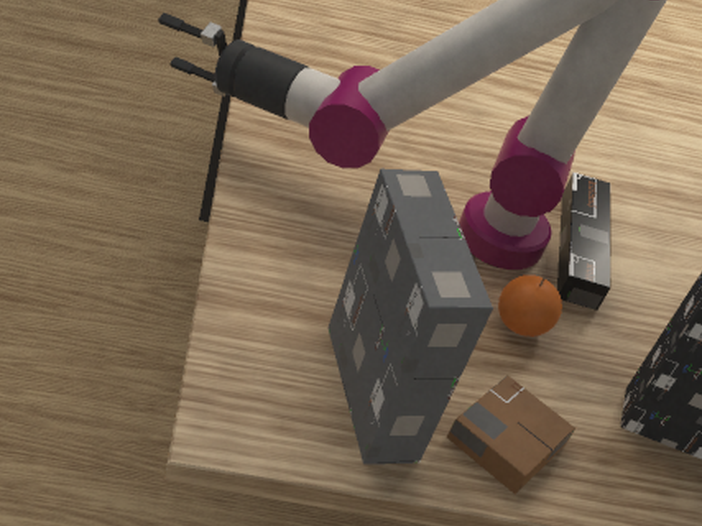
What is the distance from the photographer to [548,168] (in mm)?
1135

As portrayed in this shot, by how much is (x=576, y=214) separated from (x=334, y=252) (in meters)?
0.29

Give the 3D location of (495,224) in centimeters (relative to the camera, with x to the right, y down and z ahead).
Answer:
(15.9, -4.2, 121.7)

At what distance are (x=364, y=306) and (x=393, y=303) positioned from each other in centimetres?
7.6

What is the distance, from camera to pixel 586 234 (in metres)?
1.25

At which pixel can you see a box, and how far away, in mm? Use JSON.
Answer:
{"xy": [584, 242], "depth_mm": 1236}

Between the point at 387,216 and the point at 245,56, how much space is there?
0.33 m

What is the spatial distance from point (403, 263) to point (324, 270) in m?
0.27

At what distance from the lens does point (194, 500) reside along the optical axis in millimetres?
1749

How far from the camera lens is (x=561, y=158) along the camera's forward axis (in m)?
1.15

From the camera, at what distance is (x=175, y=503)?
1735 millimetres

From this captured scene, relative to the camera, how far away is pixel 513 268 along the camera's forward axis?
1.22m

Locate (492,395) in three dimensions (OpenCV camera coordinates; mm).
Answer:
(134, 126, 1044)

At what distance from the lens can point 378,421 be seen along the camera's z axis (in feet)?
3.11

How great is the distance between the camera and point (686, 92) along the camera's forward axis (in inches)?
63.16
